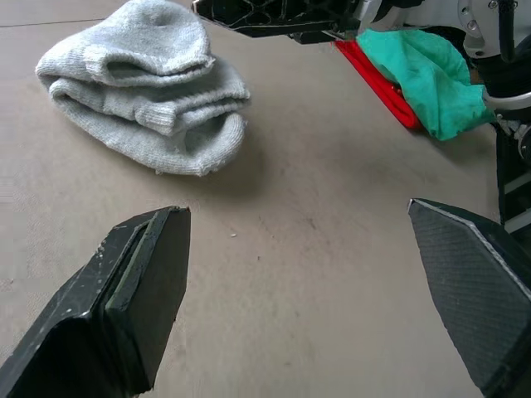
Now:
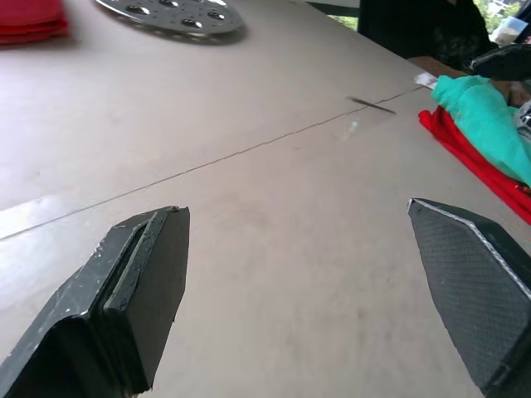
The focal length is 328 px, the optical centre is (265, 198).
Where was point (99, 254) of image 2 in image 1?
on the gripper
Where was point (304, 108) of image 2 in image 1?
out of view
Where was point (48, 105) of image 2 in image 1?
out of view
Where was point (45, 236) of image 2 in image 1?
out of view
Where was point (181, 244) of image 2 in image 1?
on the gripper
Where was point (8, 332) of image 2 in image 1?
out of view
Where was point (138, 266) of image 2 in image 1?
on the gripper
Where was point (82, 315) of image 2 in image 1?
on the gripper
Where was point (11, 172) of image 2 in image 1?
out of view
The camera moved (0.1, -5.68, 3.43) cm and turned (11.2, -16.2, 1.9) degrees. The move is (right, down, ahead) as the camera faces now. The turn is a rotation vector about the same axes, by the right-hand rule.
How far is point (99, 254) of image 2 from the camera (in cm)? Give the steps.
Match in image 1: it moves with the camera, so can't triangulate
Depth ≈ 6.7 cm
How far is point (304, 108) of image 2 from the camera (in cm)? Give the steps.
Match in image 1: out of view, so can't triangulate
Depth ≈ 34.0 cm
